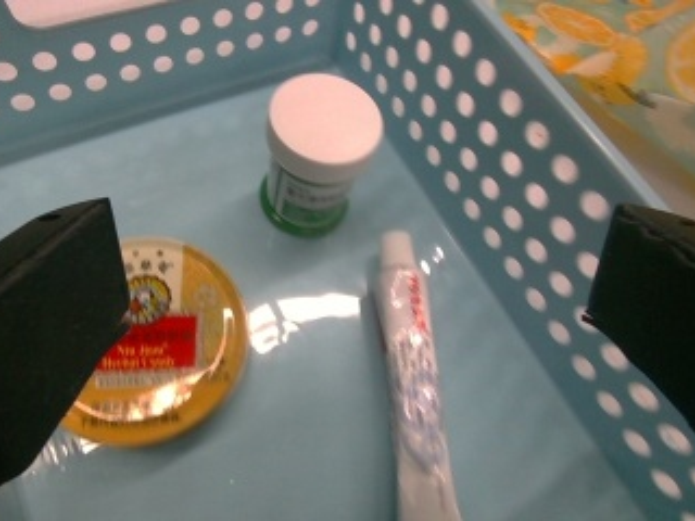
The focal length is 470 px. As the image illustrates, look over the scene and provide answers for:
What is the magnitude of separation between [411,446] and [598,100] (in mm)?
197

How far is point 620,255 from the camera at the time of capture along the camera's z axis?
0.08 metres

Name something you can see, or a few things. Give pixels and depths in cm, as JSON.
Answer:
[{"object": "white tube", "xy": [413, 380], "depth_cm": 16.3}, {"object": "round yellow tin", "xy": [181, 350], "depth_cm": 15.2}, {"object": "small white-capped jar", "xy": [322, 153], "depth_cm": 15.7}]

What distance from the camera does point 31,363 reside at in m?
0.06

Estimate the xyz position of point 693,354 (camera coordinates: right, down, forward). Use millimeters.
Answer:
(48, 13, 68)

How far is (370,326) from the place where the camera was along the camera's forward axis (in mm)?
192

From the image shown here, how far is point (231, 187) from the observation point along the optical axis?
207 mm

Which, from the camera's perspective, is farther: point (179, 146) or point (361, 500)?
point (179, 146)

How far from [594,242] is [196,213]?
0.496 feet

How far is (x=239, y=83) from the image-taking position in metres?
0.23

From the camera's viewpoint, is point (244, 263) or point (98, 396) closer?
point (98, 396)

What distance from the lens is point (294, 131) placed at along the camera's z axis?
0.16m

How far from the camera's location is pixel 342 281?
19.8cm

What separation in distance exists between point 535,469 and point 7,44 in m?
0.25

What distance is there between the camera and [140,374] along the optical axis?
14.6cm

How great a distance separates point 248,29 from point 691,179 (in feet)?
0.75

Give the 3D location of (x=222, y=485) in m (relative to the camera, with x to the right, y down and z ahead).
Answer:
(-0.043, 0.077, 0.159)

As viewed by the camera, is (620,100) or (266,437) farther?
(620,100)
